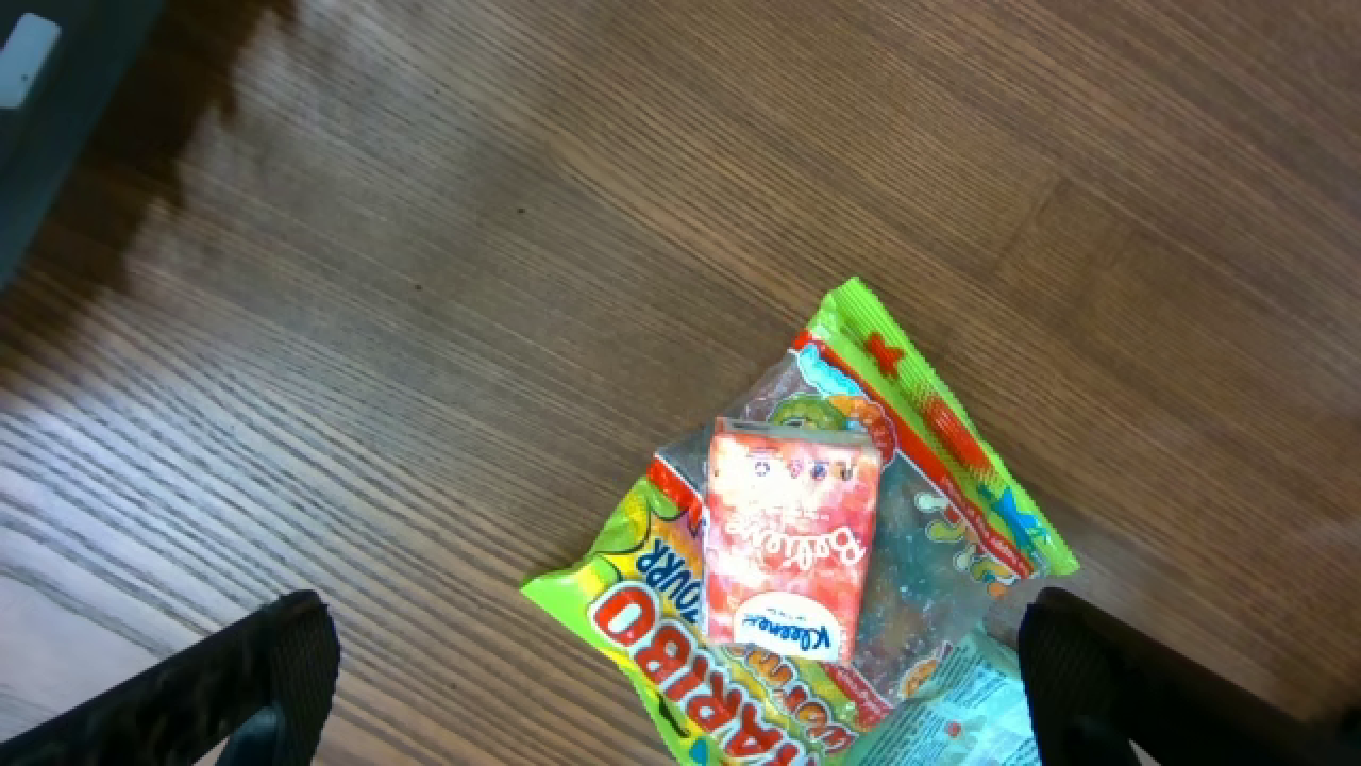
What's the physical length of the pink packet? Use cm. A rough figure will do. 7cm
the pink packet how wide
Use cm. A rough figure will do. 5cm
Which object lies further away from the lens, the pink packet or the Haribo bag at (749, 705)? the Haribo bag
How far from the pink packet at (792, 475) is the Haribo bag at (749, 705)? Use cm. A rough figure will do. 10cm
